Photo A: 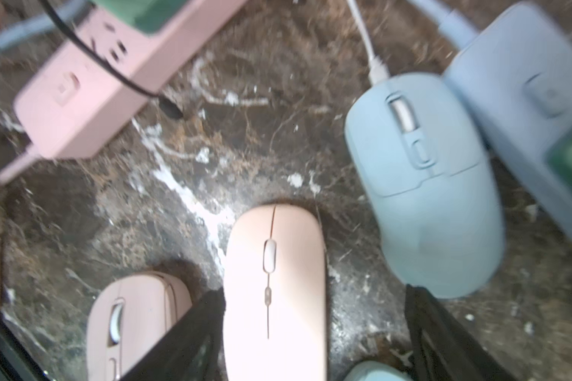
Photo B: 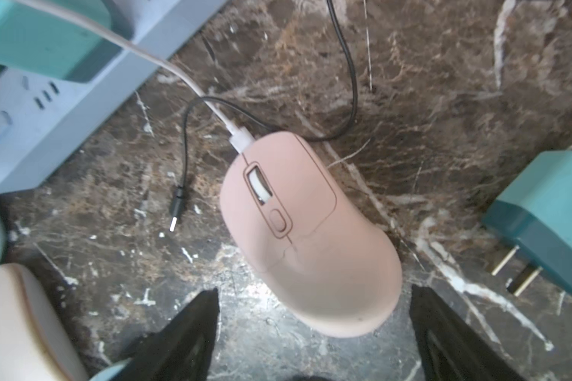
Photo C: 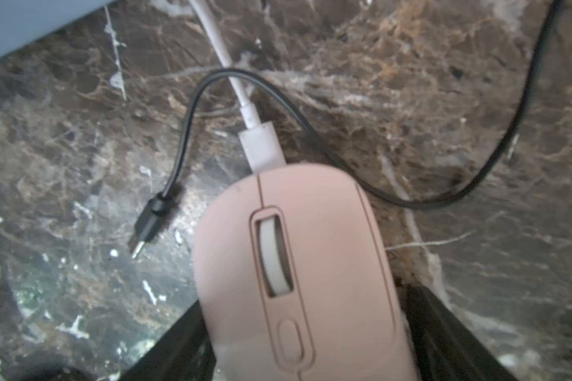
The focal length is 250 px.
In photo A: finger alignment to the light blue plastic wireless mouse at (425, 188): right by 4.7 cm, up by 2.7 cm
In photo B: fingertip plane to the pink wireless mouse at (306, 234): 2.3 cm
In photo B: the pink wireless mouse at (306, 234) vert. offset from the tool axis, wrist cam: up by 1.0 cm
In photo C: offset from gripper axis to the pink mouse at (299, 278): left by 0.5 cm, up by 3.0 cm
